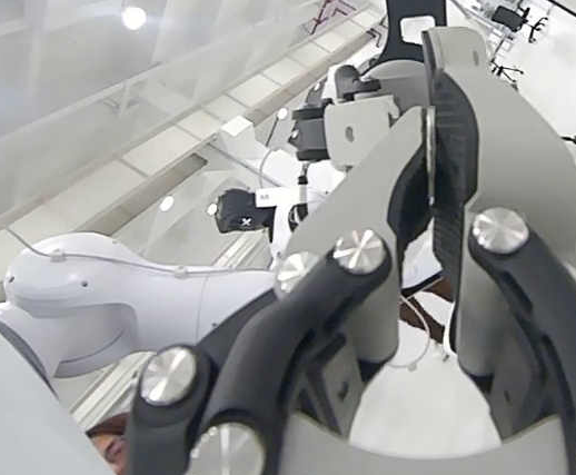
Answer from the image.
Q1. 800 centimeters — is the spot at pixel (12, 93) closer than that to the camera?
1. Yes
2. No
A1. 1.

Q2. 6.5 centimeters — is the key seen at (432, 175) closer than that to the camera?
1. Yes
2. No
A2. 2.

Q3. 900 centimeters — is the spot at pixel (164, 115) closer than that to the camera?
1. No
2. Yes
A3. 2.

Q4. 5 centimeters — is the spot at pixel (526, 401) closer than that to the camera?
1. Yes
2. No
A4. 2.

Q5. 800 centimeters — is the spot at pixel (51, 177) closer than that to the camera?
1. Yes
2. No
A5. 1.

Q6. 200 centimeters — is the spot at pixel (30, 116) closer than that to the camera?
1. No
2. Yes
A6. 1.

